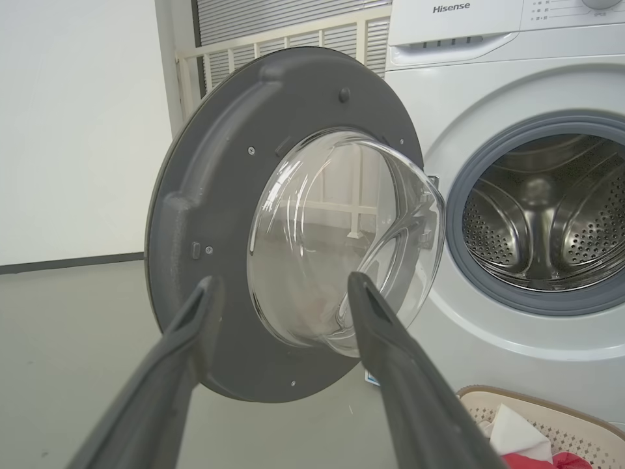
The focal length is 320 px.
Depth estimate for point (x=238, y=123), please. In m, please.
That's 0.30 meters.
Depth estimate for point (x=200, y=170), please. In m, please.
That's 0.29 meters.
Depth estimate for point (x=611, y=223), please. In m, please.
That's 0.75 meters.
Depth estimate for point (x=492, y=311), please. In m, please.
That's 0.62 meters.
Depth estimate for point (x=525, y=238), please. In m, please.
That's 0.87 meters.
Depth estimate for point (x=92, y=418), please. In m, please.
That's 0.67 meters.
